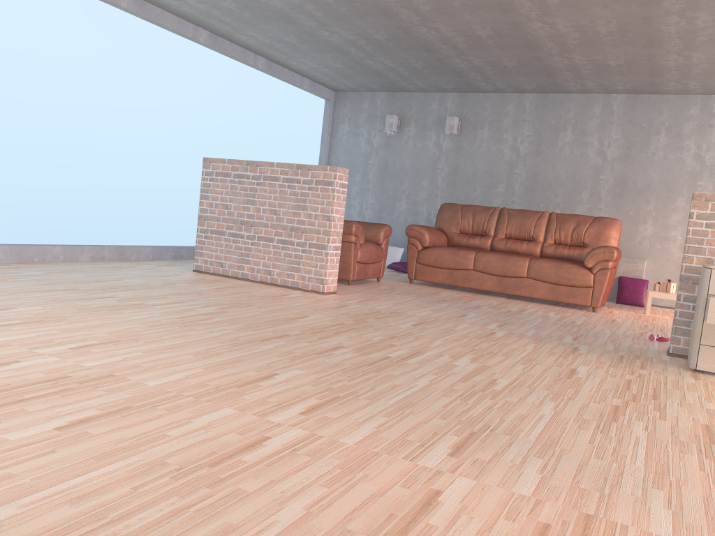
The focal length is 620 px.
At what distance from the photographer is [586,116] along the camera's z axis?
760cm

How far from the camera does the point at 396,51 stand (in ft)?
21.8

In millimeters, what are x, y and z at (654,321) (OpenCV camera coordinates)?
(2785, 501, 5804)

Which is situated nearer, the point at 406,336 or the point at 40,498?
the point at 40,498

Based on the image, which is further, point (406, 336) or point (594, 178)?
point (594, 178)

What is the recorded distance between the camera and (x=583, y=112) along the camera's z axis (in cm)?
762

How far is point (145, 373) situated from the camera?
2326mm

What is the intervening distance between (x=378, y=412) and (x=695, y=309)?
2651 millimetres

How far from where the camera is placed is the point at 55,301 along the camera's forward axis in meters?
3.56

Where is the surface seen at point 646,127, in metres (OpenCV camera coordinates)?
(3.41, -1.66, 7.31)

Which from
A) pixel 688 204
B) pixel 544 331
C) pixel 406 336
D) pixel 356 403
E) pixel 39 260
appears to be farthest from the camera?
pixel 688 204

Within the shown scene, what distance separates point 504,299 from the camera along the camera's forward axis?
6.26m

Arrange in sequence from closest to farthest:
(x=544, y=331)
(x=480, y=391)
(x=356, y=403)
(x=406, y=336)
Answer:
(x=356, y=403)
(x=480, y=391)
(x=406, y=336)
(x=544, y=331)

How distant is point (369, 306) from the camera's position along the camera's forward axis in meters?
4.72

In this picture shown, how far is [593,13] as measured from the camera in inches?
193

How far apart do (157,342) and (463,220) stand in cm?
501

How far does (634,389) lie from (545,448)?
1184 millimetres

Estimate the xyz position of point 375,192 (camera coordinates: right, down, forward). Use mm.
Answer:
(256, -1080, 8908)

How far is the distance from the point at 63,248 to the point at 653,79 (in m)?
6.16

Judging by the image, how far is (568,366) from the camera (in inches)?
130

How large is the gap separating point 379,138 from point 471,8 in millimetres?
3823

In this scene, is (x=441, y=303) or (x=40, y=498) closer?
(x=40, y=498)

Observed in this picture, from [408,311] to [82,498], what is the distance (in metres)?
3.50
